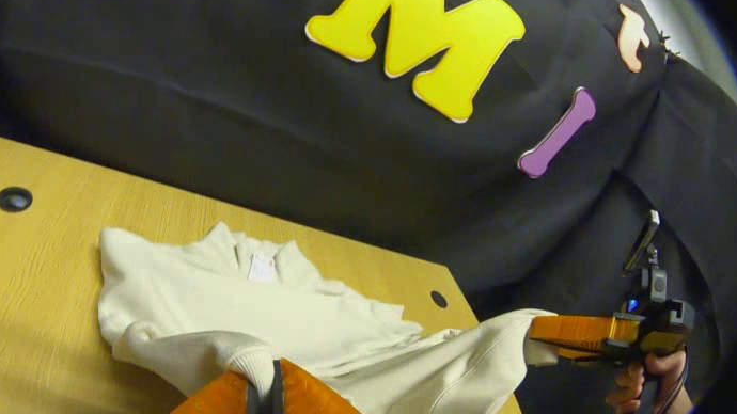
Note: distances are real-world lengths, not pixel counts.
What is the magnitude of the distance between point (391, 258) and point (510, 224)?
0.398 meters

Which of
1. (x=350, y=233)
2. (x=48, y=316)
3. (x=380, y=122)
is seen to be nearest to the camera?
(x=48, y=316)

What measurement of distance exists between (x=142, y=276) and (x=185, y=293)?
55mm

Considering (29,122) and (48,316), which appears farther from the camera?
(29,122)

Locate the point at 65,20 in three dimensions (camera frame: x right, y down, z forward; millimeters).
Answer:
(-387, -320, 265)

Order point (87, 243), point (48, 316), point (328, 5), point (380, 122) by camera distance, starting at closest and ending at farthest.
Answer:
point (48, 316) → point (87, 243) → point (328, 5) → point (380, 122)

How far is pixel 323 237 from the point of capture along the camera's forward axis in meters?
0.646

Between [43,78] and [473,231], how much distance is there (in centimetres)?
98.7

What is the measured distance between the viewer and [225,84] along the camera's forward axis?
1.461 feet

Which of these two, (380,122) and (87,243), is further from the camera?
(380,122)

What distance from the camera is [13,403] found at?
112mm

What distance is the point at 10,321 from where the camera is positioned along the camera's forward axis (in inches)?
6.45

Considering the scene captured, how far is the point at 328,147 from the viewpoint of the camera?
0.582 meters

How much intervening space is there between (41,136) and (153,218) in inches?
10.79

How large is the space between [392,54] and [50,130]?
1.894 ft

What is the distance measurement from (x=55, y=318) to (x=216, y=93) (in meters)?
0.410

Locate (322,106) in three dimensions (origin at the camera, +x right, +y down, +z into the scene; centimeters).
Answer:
(-6.7, -18.5, 52.6)

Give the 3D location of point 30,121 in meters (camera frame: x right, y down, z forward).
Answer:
(-0.516, -0.175, 0.325)

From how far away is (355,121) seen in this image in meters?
0.564

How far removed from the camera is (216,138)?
1.615ft

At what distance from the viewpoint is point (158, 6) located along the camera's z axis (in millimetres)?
328

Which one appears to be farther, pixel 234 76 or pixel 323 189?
pixel 323 189

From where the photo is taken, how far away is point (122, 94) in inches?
15.04
